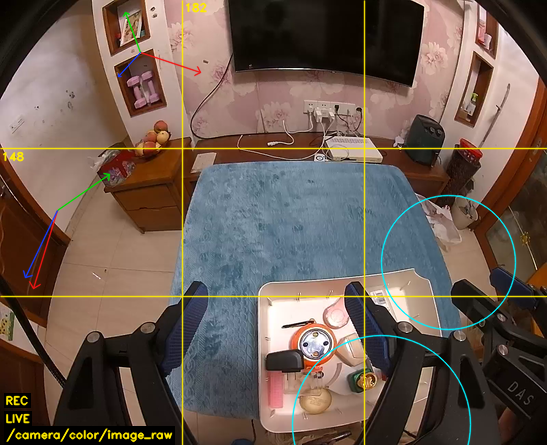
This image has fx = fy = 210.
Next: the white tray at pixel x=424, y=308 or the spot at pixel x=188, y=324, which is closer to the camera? the spot at pixel x=188, y=324
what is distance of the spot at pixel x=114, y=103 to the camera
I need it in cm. approximately 142.2 cm
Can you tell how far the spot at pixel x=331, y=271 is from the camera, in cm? approximately 41.5 cm
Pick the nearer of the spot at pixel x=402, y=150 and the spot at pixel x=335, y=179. the spot at pixel x=335, y=179
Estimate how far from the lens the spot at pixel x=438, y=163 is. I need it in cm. approximately 112.9 cm
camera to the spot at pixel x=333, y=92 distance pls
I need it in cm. approximately 103.2 cm
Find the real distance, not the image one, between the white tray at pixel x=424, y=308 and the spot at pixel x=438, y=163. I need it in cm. approximately 138.1 cm
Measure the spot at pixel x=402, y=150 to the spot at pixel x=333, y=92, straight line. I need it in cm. approximately 62.4 cm
